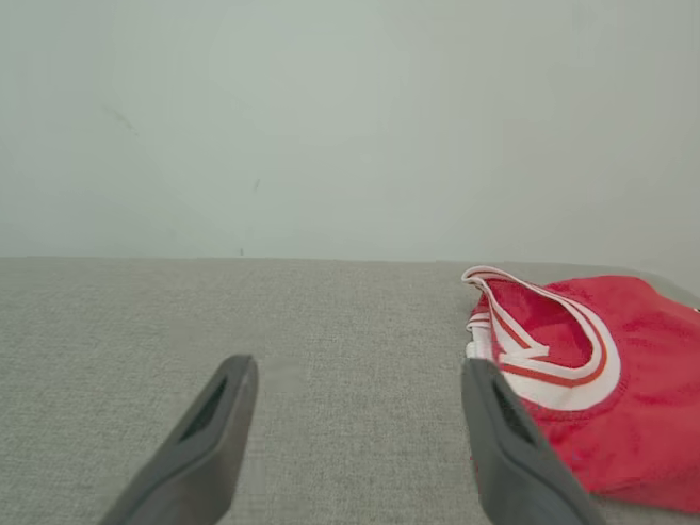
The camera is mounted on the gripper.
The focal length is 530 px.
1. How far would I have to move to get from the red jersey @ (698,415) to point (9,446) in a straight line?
Around 31.6 cm, point to point.
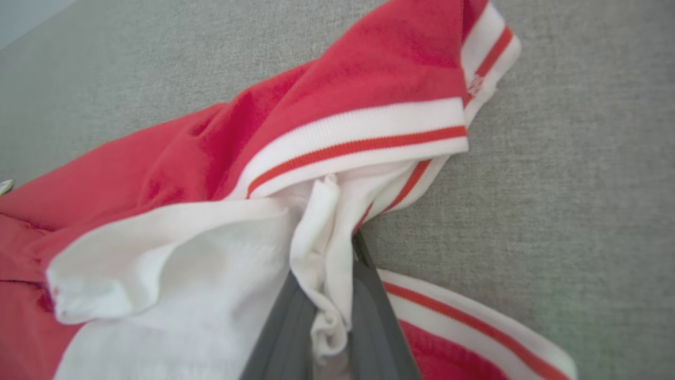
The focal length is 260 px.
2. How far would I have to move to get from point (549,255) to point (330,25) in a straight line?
Around 13.8 cm, point to point.
